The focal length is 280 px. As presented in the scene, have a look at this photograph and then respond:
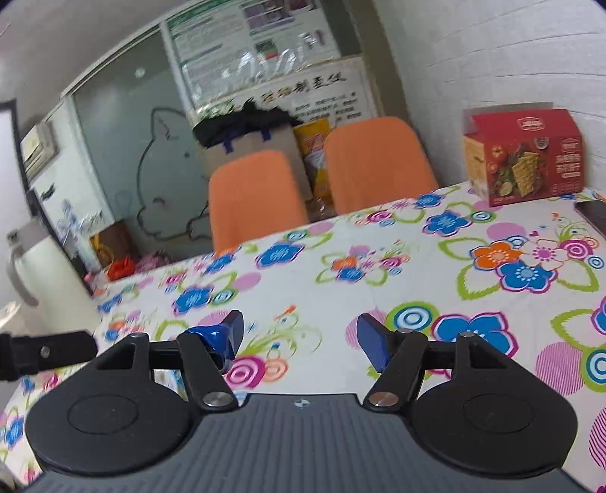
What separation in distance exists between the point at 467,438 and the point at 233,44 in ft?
5.178

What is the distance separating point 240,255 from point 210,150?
0.870m

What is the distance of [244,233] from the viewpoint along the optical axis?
1.008 meters

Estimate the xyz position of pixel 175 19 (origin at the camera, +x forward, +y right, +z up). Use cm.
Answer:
(103.9, -69.4, 123.5)

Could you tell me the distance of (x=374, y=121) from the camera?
3.055 feet

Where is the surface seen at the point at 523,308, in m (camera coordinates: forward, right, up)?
(0.210, 0.215, -0.059)

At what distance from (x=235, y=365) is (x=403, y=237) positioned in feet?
0.985

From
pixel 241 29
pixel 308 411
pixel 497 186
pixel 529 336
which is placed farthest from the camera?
pixel 241 29

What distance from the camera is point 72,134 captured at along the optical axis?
1335mm

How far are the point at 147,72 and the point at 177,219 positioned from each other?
92.6 cm

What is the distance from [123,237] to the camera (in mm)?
1532

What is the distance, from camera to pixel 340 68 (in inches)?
46.41

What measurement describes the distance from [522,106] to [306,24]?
1174 millimetres

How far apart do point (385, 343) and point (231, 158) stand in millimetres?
1253

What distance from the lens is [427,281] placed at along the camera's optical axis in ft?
1.001

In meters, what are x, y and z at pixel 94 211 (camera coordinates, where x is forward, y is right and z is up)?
(1.586, -1.468, 0.254)

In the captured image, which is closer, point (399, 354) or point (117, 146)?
point (399, 354)

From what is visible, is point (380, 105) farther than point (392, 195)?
Yes

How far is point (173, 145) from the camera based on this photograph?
1.409 meters

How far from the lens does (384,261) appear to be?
1.226 feet

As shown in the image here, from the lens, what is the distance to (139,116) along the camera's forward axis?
1.322m

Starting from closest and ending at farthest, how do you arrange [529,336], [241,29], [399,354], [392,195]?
[399,354] → [529,336] → [392,195] → [241,29]

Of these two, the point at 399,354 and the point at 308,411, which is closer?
the point at 308,411
